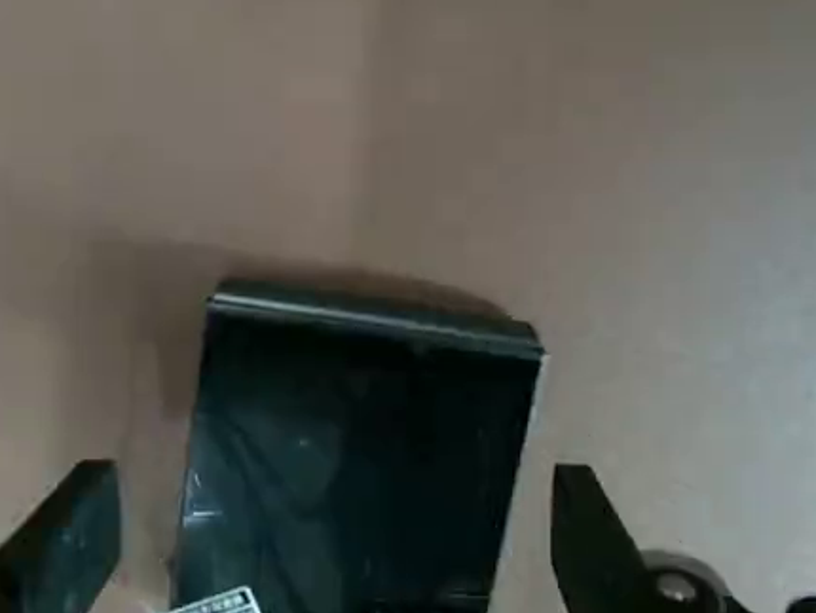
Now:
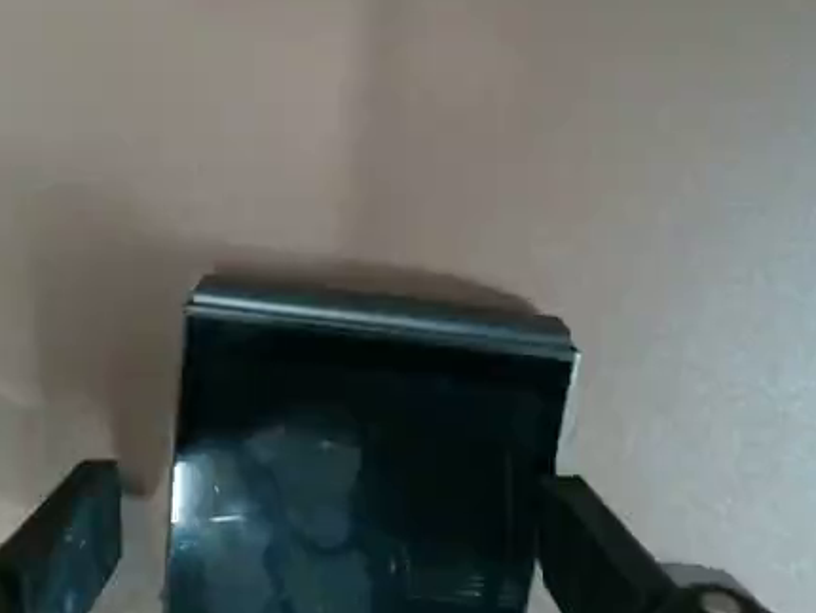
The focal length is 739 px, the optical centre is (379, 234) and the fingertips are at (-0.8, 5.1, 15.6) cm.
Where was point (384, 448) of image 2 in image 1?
[372, 435]
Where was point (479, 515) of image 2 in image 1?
[460, 493]
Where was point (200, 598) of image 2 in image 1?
[208, 559]
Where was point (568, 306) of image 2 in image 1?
[539, 310]
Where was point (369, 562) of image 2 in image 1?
[357, 536]
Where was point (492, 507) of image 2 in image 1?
[472, 487]
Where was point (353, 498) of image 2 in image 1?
[345, 479]
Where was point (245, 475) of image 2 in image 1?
[251, 456]
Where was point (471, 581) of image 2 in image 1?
[446, 555]
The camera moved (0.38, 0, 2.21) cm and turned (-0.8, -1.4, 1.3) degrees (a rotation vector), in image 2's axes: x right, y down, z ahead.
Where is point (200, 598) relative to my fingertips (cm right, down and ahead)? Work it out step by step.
In image 1: (208, 559)
Lens distortion: small
Corrected for the turn = (208, 559) rotated by (0.8, 1.4, -1.3) degrees = (235, 549)
Disparity in y = 549 - 598 = -49 px
Pixels from centre = 549 - 234 = 315 px
Depth = (focal length × move down - pixels from centre × move ahead) / disparity = (739 × 0 - 315 × 2.21) / (-49) = (0 - 696.15) / (-49) = -696.15 / (-49) = 14.2 cm
Right of the camera = (x - centre x) × depth / focal length = (200 - 379) × 14.2 / 739 = -3.4 cm
Down from the camera = (y - centre y) × depth / focal length = (598 - 234) × 14.2 / 739 = 7.0 cm
From the fingertips = (right, down, depth) - fingertips = (-3.4, 7.0, 14.2) - (-0.8, 5.1, 15.6) = (-2.6, 1.9, -1.4) cm
Would closing now pinch that exact spot? no
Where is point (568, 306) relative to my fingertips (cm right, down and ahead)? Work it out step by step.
In image 1: (539, 310)
Lens distortion: small
Corrected for the turn = (539, 310) rotated by (0.8, 1.4, -1.3) degrees = (559, 296)
Disparity in y = 296 - 306 = -10 px
Pixels from centre = 296 - 234 = 62 px
Depth = (focal length × move down - pixels from centre × move ahead) / disparity = (739 × 0 - 62 × 2.21) / (-10) = (0 - 137.02) / (-10) = -137.02 / (-10) = 13.7 cm
Right of the camera = (x - centre x) × depth / focal length = (568 - 379) × 13.7 / 739 = 3.5 cm
Down from the camera = (y - centre y) × depth / focal length = (306 - 234) × 13.7 / 739 = 1.3 cm
From the fingertips = (right, down, depth) - fingertips = (3.5, 1.3, 13.7) - (-0.8, 5.1, 15.6) = (4.3, -3.8, -1.9) cm
Would closing now pinch that exact spot? no
